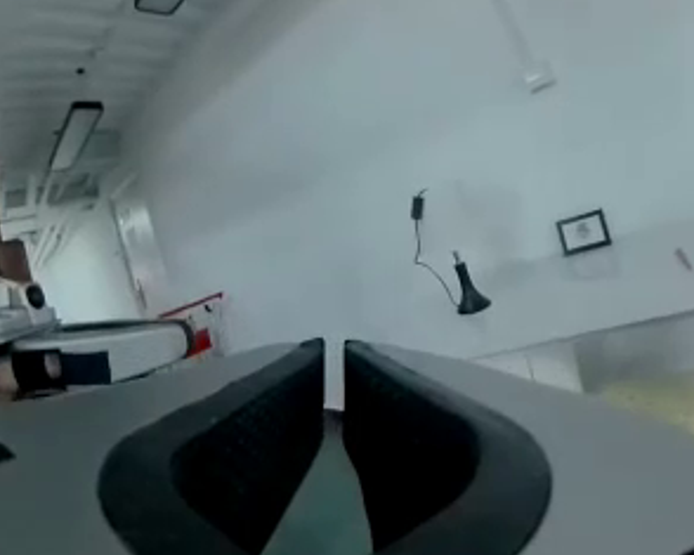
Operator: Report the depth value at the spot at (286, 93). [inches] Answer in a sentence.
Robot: The camera is separated from the spot at (286, 93) by 58.1 inches.
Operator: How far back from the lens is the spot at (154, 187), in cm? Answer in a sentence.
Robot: The spot at (154, 187) lies at roughly 244.5 centimetres from the camera.
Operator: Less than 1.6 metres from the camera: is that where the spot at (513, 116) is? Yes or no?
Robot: Yes.
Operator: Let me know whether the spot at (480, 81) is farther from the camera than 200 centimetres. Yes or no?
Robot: No.
